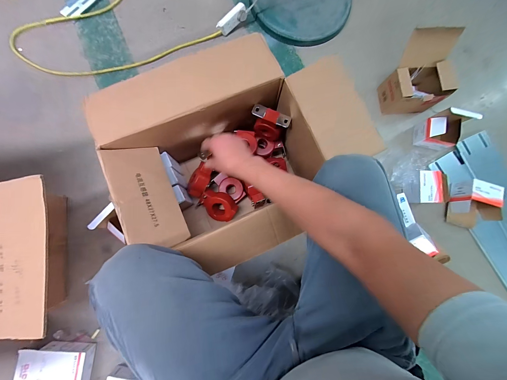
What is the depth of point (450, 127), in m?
0.715
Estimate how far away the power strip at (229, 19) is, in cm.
82.6
